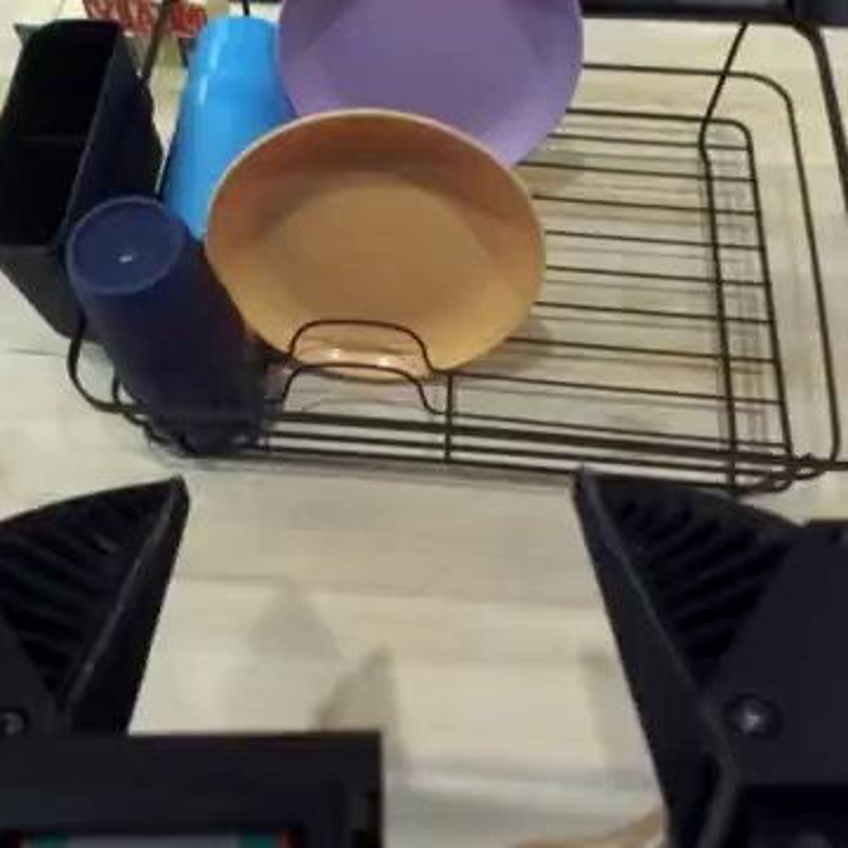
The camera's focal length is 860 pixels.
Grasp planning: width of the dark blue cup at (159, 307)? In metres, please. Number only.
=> 0.061
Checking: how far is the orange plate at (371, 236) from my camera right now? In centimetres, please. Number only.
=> 45.3
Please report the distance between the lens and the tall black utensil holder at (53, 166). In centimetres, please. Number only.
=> 46.6
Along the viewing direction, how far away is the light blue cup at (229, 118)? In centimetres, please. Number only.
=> 49.9
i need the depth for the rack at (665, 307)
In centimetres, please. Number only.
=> 54.2
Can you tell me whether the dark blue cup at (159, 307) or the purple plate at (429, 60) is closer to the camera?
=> dark blue cup
